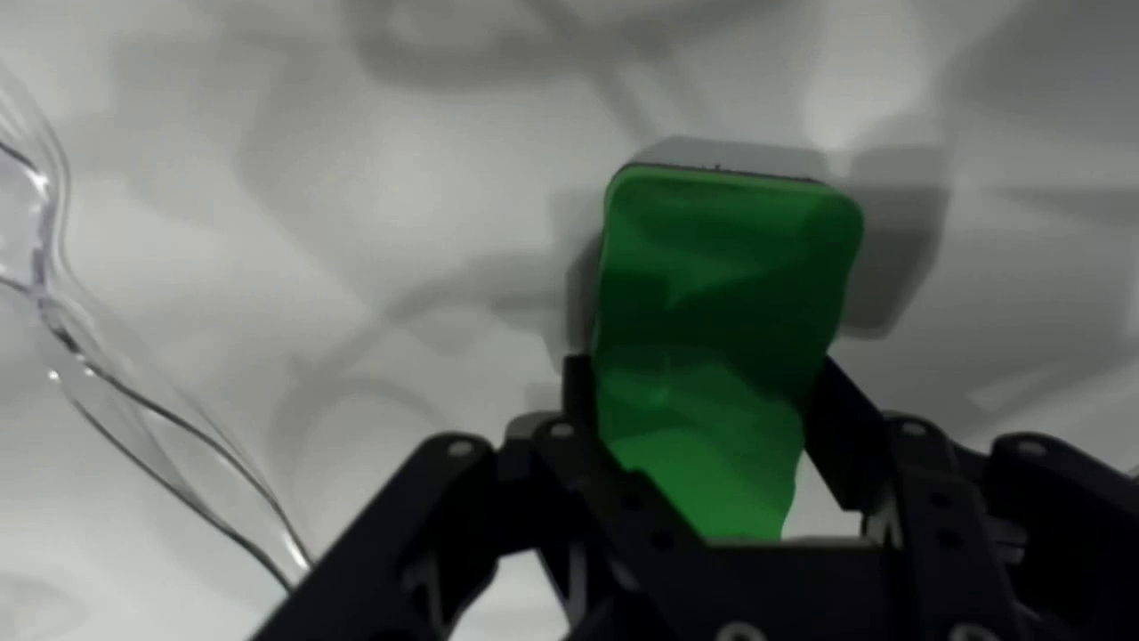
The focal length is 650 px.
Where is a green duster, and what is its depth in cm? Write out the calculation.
Position in the image: (720, 284)
Edge pixels: (592, 339), (821, 366)
Apparent span = √((821 − 592)² + (366 − 339)²) = 231 px
True span ≈ 5.3 cm
Distance = focal length × true span ÷ apparent span = 650 × 5.3 ÷ 231 = 14.9 cm
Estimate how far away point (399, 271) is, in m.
0.17
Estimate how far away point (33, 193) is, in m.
0.17
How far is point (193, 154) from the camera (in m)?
0.16
